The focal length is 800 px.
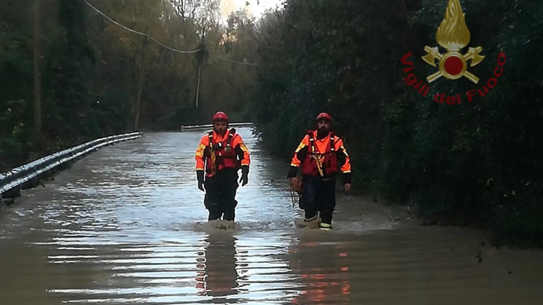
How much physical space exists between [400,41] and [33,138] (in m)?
24.5

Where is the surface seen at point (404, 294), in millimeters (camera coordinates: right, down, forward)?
(1218, 1295, 7281)

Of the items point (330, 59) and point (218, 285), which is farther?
point (330, 59)

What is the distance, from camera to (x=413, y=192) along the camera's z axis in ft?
41.8

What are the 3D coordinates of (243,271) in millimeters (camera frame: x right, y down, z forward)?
(-288, 1242, 8328)

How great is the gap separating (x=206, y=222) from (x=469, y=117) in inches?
184

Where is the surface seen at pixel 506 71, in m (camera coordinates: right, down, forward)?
(2.69, -0.93, 9.12)

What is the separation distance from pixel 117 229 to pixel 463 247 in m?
5.10

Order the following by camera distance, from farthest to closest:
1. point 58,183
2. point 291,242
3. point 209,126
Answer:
point 209,126 > point 58,183 > point 291,242

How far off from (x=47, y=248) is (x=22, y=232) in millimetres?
1744

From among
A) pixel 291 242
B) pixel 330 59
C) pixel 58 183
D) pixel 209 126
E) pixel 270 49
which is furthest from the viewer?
pixel 209 126

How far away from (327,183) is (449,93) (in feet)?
7.62

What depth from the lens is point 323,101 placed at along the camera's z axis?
2023cm

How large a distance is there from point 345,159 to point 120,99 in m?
57.3

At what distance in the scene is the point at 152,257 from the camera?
30.0 ft

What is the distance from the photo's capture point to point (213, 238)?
1086cm

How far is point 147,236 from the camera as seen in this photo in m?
11.1

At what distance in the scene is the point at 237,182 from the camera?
12227 millimetres

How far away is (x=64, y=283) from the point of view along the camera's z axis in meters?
7.72

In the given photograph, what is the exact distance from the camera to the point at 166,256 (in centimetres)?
920

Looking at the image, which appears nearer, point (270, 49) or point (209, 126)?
point (270, 49)

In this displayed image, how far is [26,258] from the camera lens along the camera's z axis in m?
9.08
